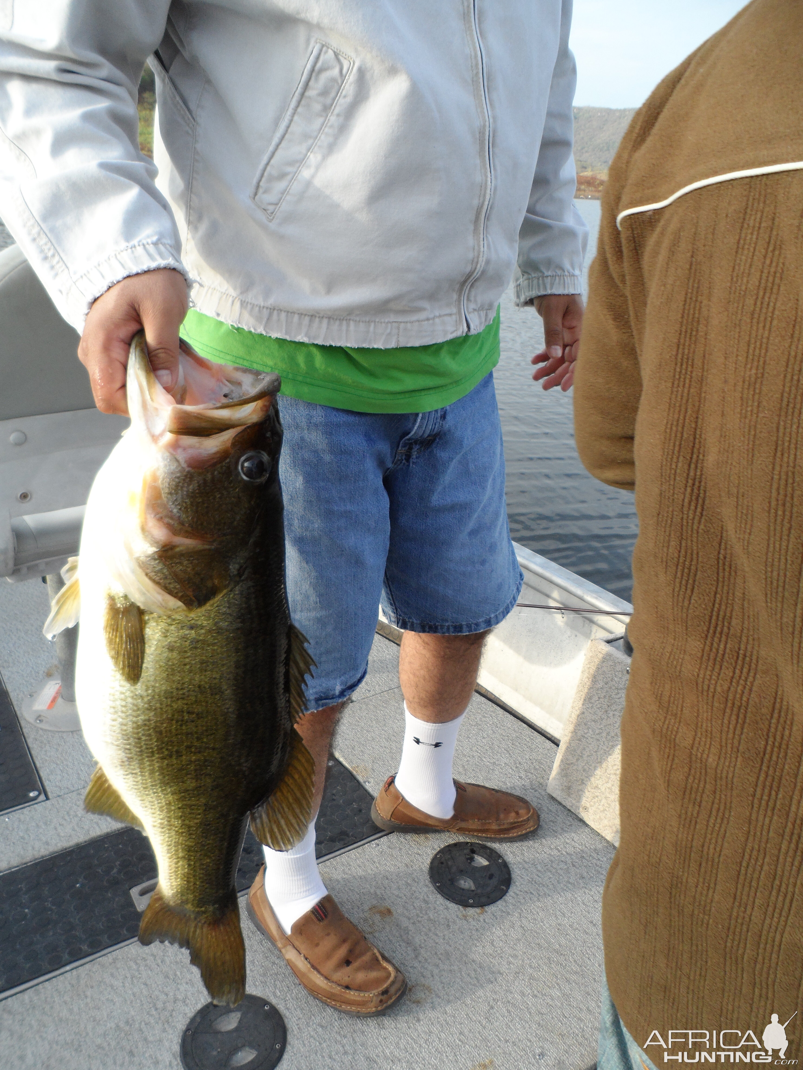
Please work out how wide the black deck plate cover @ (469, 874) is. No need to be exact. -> Something like 13 cm.
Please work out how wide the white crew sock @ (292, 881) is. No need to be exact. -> Something like 8 cm.
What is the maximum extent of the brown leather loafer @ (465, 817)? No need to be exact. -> 27 cm or so.
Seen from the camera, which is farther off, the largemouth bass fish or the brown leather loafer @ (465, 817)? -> The brown leather loafer is the more distant one.
